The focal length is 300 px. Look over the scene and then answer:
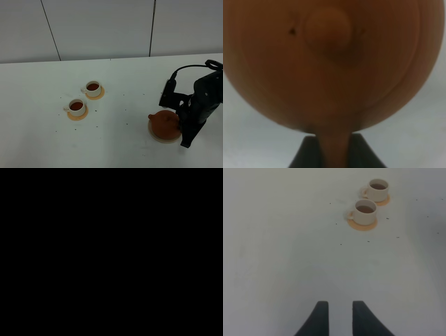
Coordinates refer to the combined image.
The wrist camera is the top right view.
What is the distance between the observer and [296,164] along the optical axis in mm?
94

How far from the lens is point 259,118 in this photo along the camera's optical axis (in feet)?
0.542

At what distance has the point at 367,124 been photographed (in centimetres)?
16.7

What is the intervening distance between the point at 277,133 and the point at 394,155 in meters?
0.073

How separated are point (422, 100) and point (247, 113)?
0.331 ft

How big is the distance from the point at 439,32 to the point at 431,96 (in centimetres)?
3.8

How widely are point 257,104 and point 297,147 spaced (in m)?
0.037

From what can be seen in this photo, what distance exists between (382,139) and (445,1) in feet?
0.281

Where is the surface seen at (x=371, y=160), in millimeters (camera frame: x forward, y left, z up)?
(95, -11, -24)

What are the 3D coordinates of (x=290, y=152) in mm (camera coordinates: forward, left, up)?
(175, 25, -39)

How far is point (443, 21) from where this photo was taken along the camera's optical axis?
169 millimetres

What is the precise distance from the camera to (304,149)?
0.103 m

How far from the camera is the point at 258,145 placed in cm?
17.0

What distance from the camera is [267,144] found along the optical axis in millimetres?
171

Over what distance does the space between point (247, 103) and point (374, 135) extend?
77 mm

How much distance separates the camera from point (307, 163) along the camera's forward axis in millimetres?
94

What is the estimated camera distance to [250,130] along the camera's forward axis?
16.6 centimetres

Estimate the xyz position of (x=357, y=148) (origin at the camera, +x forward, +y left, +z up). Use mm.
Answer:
(103, -8, -22)
